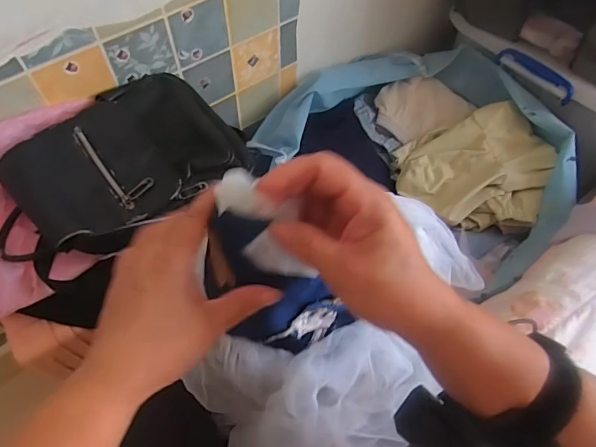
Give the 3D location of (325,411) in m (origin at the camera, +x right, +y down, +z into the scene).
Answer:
(0.025, 0.166, 0.388)

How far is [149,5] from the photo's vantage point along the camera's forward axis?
62.6 centimetres

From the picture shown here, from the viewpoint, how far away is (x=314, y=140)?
3.255 ft

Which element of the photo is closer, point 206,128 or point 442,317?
point 442,317

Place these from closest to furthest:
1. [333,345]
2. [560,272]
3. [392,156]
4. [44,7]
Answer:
[333,345] → [44,7] → [560,272] → [392,156]

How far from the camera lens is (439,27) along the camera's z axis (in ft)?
3.45

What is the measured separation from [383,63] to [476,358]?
921 millimetres

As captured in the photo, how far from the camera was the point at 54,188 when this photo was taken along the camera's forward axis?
0.58 meters

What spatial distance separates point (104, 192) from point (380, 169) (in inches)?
24.40

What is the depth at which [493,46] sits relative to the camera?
3.122ft

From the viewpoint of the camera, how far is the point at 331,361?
384mm

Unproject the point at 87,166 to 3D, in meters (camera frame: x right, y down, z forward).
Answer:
(-0.286, -0.078, 0.598)

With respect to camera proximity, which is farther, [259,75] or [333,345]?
[259,75]

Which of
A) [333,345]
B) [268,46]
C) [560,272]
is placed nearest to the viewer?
[333,345]

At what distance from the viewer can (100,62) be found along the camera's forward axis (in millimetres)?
642

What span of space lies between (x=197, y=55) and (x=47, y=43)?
231 mm

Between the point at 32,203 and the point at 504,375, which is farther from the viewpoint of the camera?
the point at 32,203

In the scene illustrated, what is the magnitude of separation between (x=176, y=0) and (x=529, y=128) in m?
0.74

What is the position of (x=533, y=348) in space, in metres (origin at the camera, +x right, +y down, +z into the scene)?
(0.132, 0.070, 0.246)

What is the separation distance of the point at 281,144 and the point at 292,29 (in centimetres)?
21.5

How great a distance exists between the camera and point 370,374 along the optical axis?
1.295ft

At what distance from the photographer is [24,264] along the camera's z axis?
0.58 m

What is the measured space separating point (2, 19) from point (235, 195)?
47.1cm
